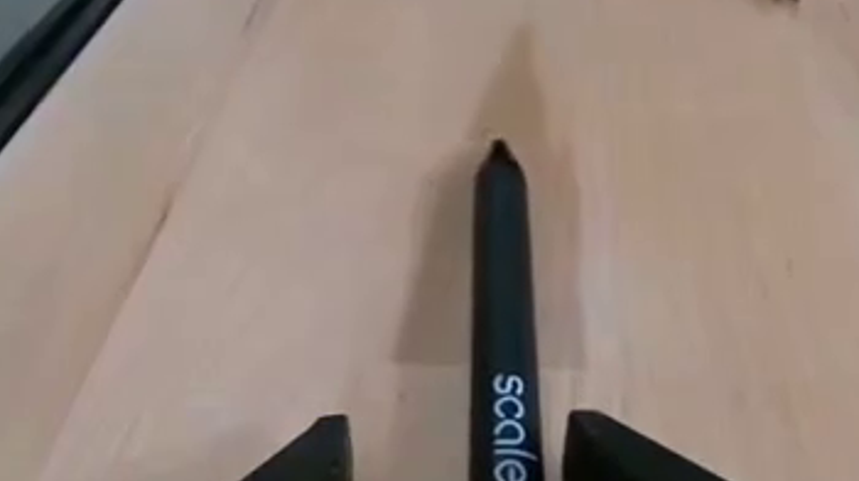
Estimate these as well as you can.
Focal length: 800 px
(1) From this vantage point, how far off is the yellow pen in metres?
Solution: There isn't a yellow pen in this view.
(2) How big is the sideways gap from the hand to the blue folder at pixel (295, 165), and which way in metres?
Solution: I can't tell, because I don't see any blue folder.
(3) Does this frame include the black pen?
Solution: yes
